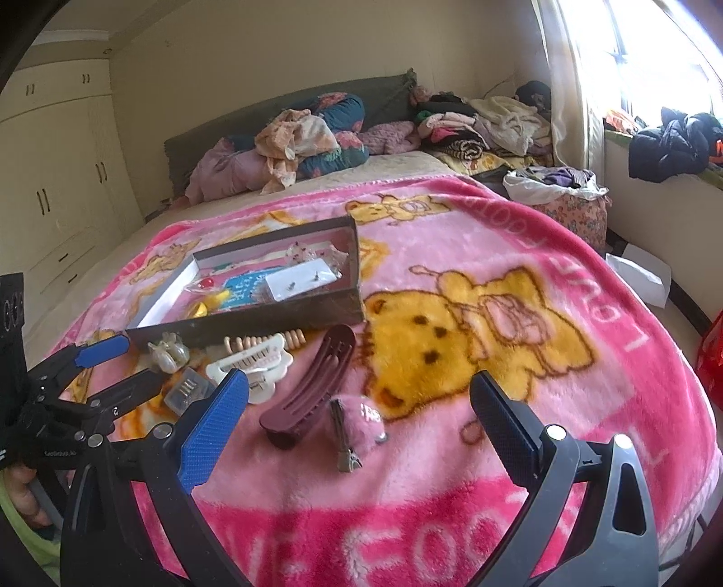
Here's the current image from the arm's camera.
**Estimate the true distance between point 424,195 and point 246,94. Measure in inches.**
around 85.0 inches

**I want to know how far point 424,195 is from the camera. Measure in inches.**
around 23.8 inches

**what is distance of point 536,193 to the camera
Measure in inches.**
around 40.1 inches

**Is distance camera to point 315,493 smaller than 10 inches? Answer yes or no.**
yes

